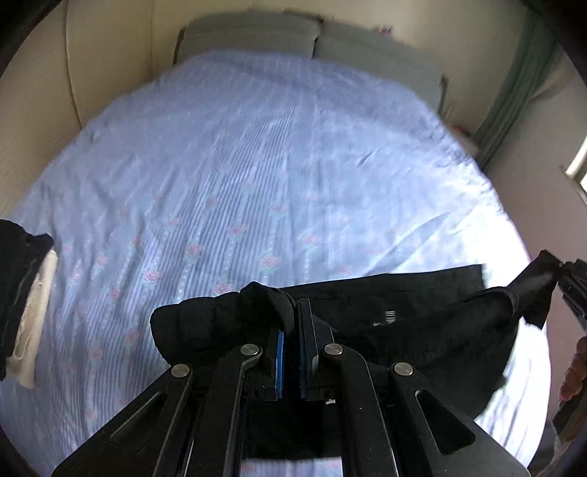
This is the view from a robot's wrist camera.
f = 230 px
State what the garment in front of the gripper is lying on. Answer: A bed with a flowered sheet.
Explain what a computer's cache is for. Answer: A cache keeps frequently used data close at hand so the computer can reach it faster.
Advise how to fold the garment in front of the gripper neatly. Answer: Spread it flat and smooth creases first.
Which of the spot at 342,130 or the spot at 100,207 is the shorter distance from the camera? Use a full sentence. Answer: In this photo, of the spot at 342,130 and the spot at 100,207, the one closer to the camera is the spot at 100,207.
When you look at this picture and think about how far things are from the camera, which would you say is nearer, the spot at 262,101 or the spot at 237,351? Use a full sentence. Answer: In the comparison between the spot at 262,101 and the spot at 237,351, the closer to the camera is the spot at 237,351.
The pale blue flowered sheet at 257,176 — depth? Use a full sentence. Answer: The camera is separated from the pale blue flowered sheet at 257,176 by 37.2 cm.
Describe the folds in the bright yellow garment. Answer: The garment is black, not yellow.
